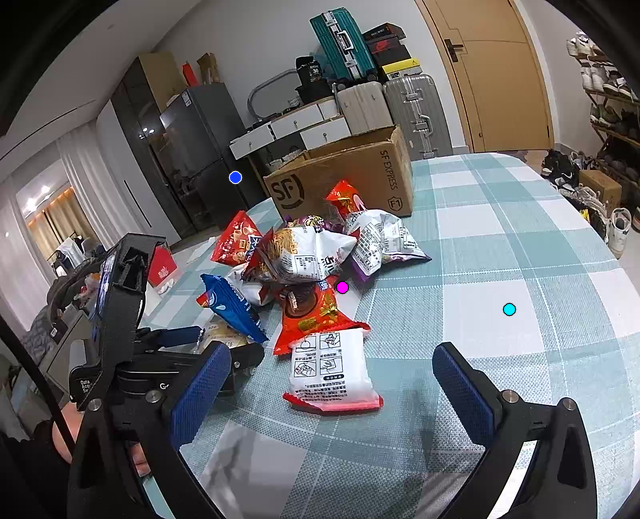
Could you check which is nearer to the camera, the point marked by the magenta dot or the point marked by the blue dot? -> The point marked by the magenta dot.
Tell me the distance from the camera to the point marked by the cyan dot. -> Approx. 0.159m.
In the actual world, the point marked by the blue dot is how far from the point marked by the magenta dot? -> Approx. 2.356m.
